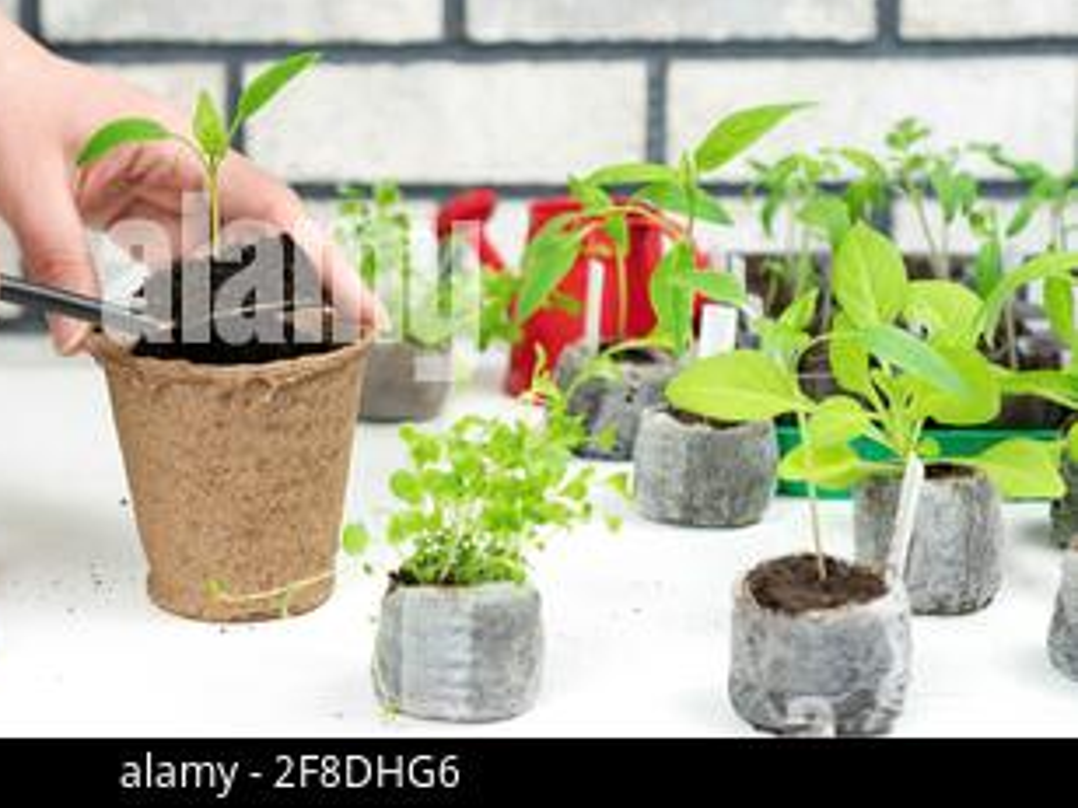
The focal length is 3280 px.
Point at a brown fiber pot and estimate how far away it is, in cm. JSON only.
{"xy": [236, 477], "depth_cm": 96.9}
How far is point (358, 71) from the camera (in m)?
1.32
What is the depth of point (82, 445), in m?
1.16
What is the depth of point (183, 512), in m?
0.98
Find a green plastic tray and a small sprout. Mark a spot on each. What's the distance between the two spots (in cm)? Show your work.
Green plastic tray: at (876, 449), depth ≈ 106.9 cm
Small sprout: at (204, 131), depth ≈ 98.6 cm
Gap in the image plane ≈ 23.8 cm
Depth gap = 106.9 − 98.6 = 8.3 cm
Total distance = √(gap in the image plane² + depth gap²) = √(23.8² + 8.3²) = 25.2 cm
